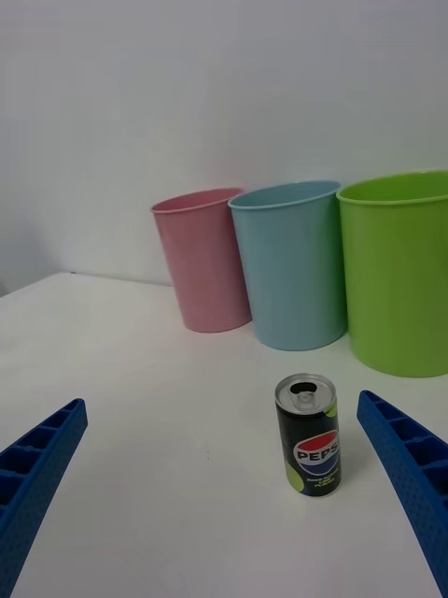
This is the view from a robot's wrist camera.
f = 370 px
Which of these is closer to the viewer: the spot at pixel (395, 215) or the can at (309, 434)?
Closer: the can at (309, 434)
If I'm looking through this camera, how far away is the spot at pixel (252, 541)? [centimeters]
It's about 30.9 centimetres away.
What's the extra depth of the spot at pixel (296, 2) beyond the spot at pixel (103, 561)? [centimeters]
Looks like 17.2 centimetres.
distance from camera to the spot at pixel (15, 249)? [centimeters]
Close to 132.1 centimetres.
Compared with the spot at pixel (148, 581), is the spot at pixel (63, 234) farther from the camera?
yes
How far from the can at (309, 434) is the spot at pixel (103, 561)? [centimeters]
It's about 21.2 centimetres.
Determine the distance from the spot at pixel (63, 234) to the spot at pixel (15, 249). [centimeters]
About 36.4 centimetres apart.
